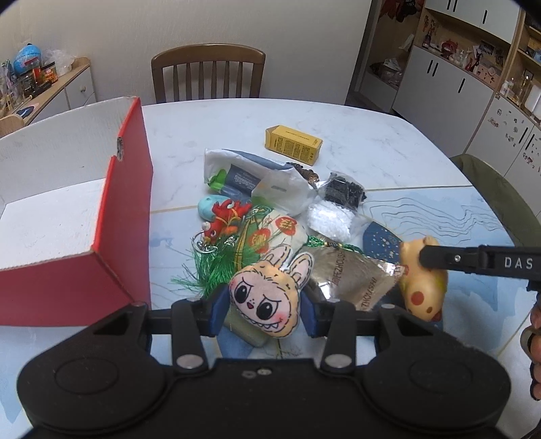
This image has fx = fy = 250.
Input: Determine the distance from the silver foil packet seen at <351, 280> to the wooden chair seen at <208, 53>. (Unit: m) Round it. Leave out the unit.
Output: 0.99
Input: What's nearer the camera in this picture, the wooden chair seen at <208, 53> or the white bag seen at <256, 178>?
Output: white bag
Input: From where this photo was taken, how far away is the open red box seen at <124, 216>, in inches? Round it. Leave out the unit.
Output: 6
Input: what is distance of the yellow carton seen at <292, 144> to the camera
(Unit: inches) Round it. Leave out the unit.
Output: 13
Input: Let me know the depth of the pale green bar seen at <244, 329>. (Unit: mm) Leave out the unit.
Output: 178
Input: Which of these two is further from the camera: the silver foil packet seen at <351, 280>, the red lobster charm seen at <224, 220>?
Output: red lobster charm
